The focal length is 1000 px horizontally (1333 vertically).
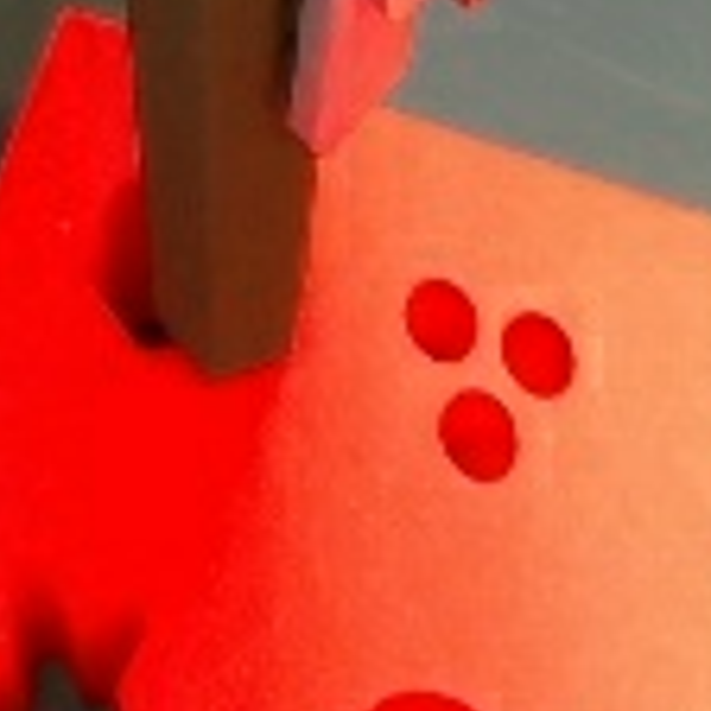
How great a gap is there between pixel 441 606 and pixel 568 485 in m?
0.03

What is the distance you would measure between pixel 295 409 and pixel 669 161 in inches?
6.19

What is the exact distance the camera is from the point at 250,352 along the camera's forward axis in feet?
0.62

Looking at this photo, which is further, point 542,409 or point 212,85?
point 542,409

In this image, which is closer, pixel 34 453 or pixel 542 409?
pixel 34 453

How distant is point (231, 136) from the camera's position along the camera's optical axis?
142mm

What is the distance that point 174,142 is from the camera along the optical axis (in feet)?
0.48

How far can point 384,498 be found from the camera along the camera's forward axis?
196 mm

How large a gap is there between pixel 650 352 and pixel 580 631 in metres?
0.05

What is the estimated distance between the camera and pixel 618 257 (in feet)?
0.74

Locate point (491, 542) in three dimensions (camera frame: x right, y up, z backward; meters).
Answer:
(0.024, -0.025, -0.197)

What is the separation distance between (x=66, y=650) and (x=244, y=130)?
10.1 cm

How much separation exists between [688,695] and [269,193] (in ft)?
0.34

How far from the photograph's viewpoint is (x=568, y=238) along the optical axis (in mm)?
227

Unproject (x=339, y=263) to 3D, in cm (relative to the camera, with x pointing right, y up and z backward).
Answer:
(-0.4, 1.5, -21.4)

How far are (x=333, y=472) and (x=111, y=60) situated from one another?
90mm

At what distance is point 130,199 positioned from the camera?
21.7cm

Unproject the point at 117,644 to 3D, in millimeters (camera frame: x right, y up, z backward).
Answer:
(-44, -40, -185)

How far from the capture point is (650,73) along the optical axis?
1.047 feet

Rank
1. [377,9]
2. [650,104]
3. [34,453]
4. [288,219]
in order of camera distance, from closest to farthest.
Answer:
1. [377,9]
2. [288,219]
3. [34,453]
4. [650,104]

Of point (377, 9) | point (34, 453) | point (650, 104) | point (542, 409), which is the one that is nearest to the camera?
point (377, 9)

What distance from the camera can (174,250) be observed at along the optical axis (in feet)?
0.55

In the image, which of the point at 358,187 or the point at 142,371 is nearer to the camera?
the point at 142,371
